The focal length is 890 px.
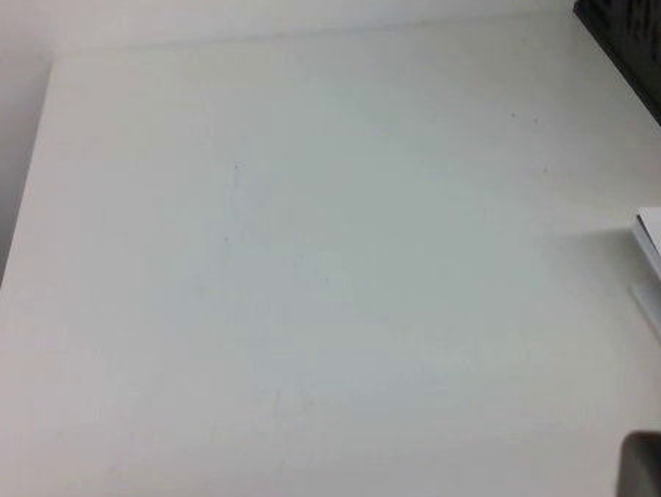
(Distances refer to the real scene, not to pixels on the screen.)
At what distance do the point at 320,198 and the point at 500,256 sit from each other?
96 mm

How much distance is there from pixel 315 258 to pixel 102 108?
0.191m

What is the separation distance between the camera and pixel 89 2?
553 mm

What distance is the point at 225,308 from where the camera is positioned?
0.383 m

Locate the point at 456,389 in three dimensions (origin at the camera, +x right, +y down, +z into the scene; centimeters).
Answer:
(4.8, 5.4, 34.2)

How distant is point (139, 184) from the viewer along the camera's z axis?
1.507 feet

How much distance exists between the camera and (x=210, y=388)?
346 millimetres

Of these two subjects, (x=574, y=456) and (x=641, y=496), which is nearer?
(x=641, y=496)

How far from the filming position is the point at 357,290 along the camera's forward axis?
0.389m

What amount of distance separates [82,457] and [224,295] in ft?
0.319

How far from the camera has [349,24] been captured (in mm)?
590

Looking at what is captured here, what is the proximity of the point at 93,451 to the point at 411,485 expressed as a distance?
115mm

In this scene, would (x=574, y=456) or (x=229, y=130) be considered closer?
(x=574, y=456)

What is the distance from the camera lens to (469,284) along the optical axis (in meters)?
0.390

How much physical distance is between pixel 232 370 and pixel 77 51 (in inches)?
11.99

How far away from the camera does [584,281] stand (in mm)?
388

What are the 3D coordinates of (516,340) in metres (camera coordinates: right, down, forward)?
(0.076, 0.038, 0.361)

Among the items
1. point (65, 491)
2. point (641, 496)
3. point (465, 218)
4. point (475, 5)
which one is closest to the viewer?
point (641, 496)

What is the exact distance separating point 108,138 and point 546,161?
0.777 ft

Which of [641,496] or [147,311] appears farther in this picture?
[147,311]

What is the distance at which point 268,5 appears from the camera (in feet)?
1.883

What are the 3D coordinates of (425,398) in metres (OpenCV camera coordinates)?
(0.036, 0.057, 0.338)

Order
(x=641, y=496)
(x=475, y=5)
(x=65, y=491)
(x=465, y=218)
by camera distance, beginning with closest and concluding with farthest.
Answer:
1. (x=641, y=496)
2. (x=65, y=491)
3. (x=465, y=218)
4. (x=475, y=5)
